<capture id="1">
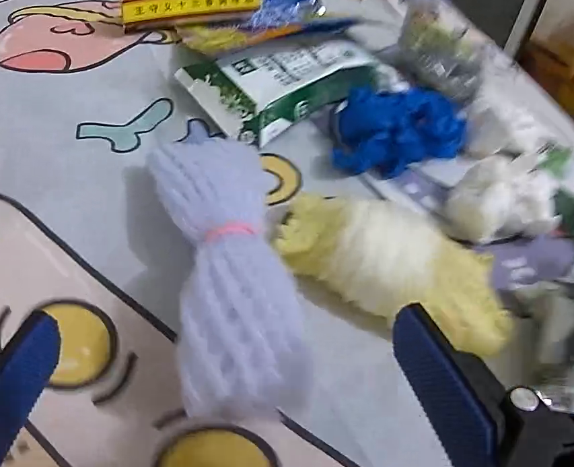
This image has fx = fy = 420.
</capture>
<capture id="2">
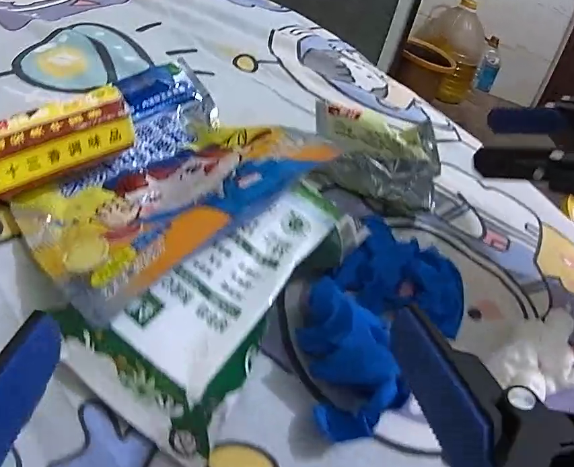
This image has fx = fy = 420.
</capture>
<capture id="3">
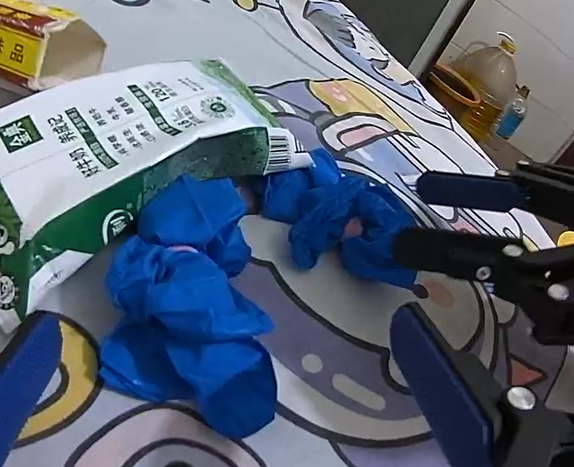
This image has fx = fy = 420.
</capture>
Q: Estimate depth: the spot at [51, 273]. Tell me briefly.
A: Roughly 11.2 cm from the viewpoint.
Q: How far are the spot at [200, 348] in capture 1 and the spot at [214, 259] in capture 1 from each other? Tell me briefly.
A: They're about 3.8 cm apart.
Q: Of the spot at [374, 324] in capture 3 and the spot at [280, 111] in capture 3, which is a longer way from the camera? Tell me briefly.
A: Probably the spot at [280, 111] in capture 3.
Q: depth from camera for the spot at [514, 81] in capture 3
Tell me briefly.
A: I'd estimate 157.3 cm.
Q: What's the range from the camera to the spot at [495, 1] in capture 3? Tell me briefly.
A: The camera is 149.2 cm from the spot at [495, 1] in capture 3.
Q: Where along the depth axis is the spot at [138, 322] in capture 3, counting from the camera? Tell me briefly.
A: About 11.2 cm from the camera.
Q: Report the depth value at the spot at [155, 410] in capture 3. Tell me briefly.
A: 11.5 cm from the camera.
